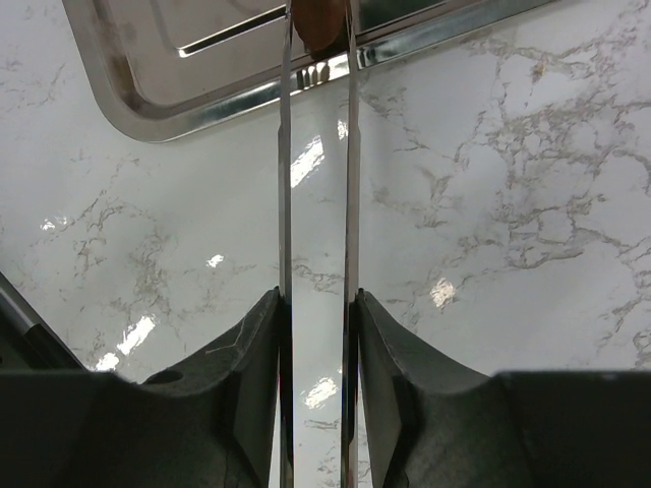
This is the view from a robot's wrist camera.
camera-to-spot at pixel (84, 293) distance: 24.0 cm
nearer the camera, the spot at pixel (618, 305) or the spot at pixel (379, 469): the spot at pixel (379, 469)
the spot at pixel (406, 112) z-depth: 19.2 cm
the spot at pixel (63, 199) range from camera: 23.3 cm
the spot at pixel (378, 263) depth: 20.5 cm
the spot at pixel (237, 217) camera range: 21.5 cm
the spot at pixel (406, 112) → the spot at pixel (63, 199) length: 20.2 cm
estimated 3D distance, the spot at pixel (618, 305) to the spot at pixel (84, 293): 29.1 cm
